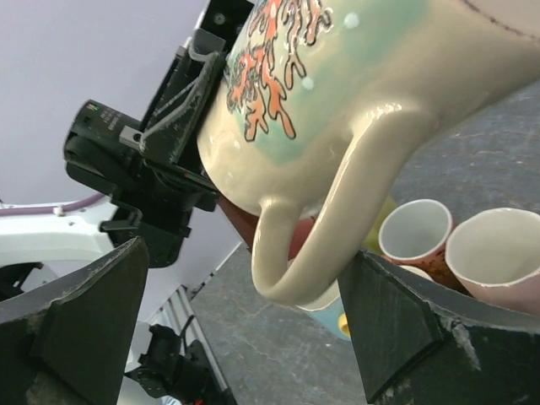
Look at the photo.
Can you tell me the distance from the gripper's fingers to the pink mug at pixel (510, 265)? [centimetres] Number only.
31.9
